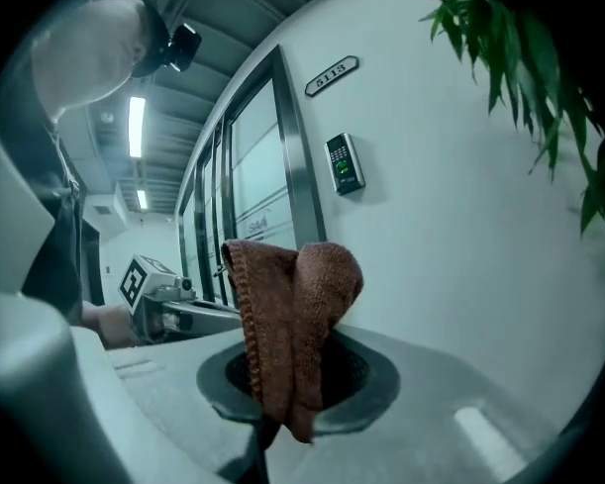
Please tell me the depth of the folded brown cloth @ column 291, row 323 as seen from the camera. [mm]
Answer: Approx. 68 millimetres.
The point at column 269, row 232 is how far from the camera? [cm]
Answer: Approx. 80.5 centimetres.
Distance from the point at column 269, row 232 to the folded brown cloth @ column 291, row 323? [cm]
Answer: Approx. 76.2 centimetres.
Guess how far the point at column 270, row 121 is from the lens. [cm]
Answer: Approx. 78.0 centimetres.
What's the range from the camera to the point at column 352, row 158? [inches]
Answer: Approx. 15.8 inches.
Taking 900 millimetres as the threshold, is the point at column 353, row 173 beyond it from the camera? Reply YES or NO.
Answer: NO.
